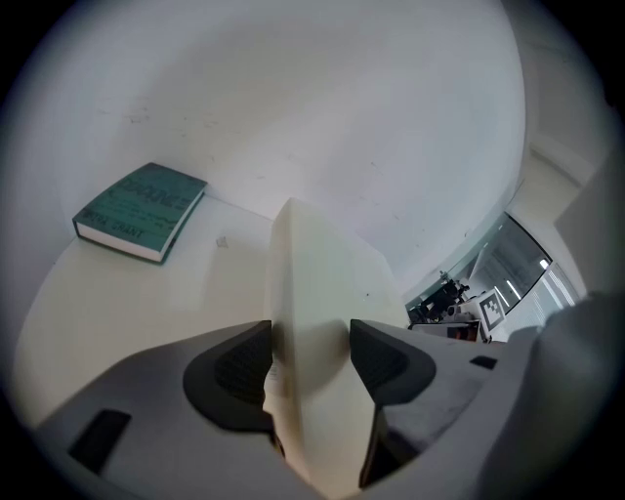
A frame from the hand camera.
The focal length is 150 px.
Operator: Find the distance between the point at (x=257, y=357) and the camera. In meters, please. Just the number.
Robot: 0.07
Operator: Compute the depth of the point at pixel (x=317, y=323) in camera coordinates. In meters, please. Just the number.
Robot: 0.09
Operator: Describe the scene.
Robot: A gripper with black pads holds a pale, off-white, slab-like object over a white surface. A teal book lies to the left against a white wall. On the right, a room is partly visible with bright lights, dark equipment and a black-and-white square marker.
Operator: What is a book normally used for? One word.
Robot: Reading
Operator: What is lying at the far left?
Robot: It is a closed book with a dark teal cover.
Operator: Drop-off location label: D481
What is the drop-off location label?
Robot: The drop-off location label is D481.
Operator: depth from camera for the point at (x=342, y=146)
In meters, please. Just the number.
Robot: 0.35
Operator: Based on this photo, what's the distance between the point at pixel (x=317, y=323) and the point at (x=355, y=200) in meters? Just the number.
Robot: 0.47
